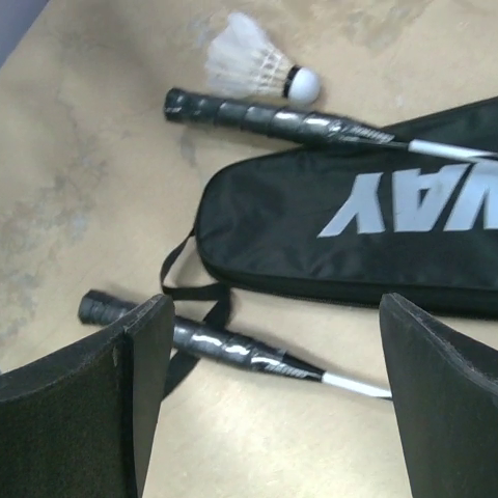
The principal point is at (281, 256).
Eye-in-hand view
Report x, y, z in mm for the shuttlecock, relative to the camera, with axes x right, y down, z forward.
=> -24, -140, 338
